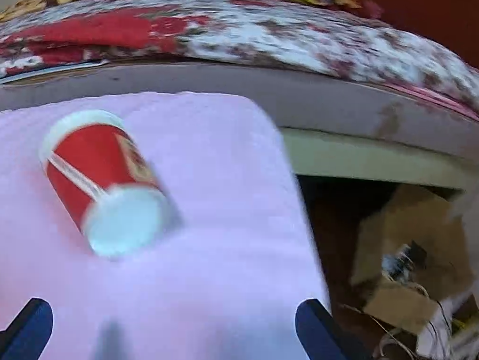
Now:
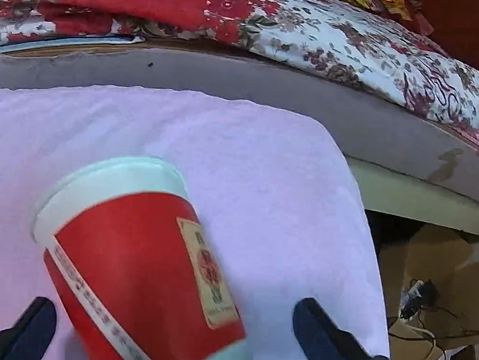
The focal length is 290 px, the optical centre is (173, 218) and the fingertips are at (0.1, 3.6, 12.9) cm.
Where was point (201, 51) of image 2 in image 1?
[153, 62]
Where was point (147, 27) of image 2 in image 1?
[110, 51]
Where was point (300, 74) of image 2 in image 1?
[229, 66]
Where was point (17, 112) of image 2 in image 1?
[19, 124]
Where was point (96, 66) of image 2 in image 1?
[76, 85]
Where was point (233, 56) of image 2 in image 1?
[178, 62]
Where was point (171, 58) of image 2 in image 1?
[130, 71]
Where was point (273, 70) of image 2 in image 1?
[208, 67]
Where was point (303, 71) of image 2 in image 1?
[230, 62]
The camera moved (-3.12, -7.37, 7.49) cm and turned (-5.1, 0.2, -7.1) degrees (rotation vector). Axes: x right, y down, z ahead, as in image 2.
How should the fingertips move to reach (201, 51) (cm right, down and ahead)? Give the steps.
Same point in image 1: (153, 62)
Lens distortion: too large to triangulate
Estimated depth ≈ 25.8 cm
Right of the camera ≈ 2.9 cm
Down from the camera ≈ -16.9 cm
Offset = (right, down, depth) − fingertips = (2.9, -16.9, 25.8) − (0.1, 3.6, 12.9) = (2.8, -20.5, 12.9) cm
Between the fingers? no
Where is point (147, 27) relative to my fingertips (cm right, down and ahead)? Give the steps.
Same point in image 1: (110, 51)
Lens distortion: too large to triangulate
Estimated depth ≈ 25.2 cm
Right of the camera ≈ -2.7 cm
Down from the camera ≈ -19.7 cm
Offset = (right, down, depth) − fingertips = (-2.7, -19.7, 25.2) − (0.1, 3.6, 12.9) = (-2.8, -23.3, 12.3) cm
Between the fingers? no
